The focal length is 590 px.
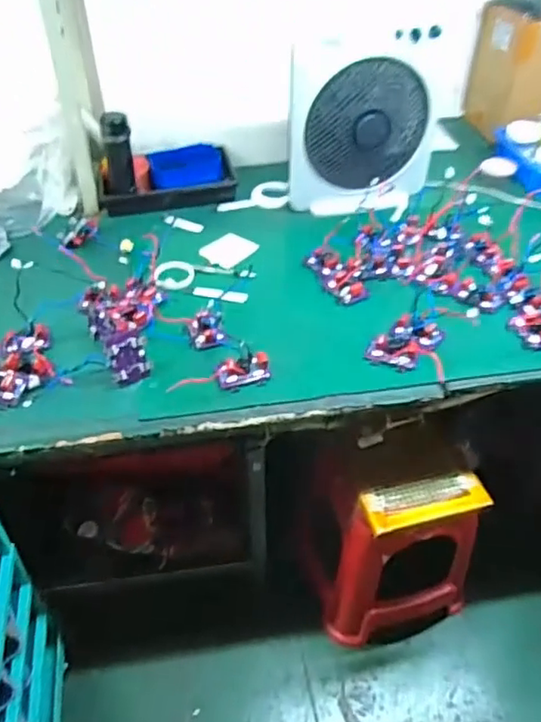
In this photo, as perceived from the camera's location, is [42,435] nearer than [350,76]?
Yes

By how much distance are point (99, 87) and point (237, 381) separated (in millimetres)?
1107

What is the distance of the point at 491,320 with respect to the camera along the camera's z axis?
4.067ft

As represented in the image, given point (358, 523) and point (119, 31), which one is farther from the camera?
point (119, 31)

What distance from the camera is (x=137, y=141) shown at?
6.030 feet

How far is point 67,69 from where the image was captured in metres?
1.391

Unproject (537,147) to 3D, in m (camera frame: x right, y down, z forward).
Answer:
(0.783, -0.628, 1.779)

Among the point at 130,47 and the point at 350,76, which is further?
the point at 130,47

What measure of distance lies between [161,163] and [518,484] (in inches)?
58.63

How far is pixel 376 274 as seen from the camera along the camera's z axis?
4.482 feet

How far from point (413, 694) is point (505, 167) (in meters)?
1.390

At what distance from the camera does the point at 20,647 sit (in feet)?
3.657

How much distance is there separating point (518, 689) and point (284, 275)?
3.718 feet

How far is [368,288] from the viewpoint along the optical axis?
4.372 feet

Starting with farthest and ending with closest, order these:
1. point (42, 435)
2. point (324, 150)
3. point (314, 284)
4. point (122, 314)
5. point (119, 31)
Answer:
point (119, 31) → point (324, 150) → point (314, 284) → point (122, 314) → point (42, 435)

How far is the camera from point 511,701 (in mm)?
1409

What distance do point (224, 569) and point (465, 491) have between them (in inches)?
24.29

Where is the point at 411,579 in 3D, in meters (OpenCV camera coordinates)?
(0.322, 0.501, 1.361)

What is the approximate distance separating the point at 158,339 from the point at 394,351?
47.3 centimetres

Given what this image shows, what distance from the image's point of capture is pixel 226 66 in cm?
189.4

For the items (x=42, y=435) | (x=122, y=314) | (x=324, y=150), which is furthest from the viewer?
(x=324, y=150)

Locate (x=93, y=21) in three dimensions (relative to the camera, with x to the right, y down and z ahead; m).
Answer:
(-0.483, -0.922, 1.593)

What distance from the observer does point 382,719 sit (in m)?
1.352
